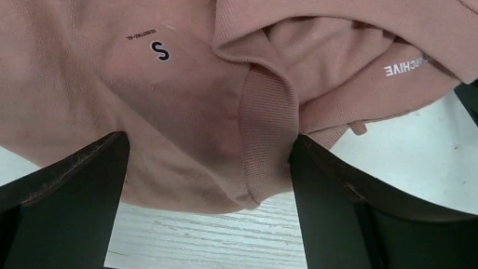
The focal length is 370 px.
Operator: Operator question: is the ribbed collar at 266,127 on the right of the gripper?
Robot: yes
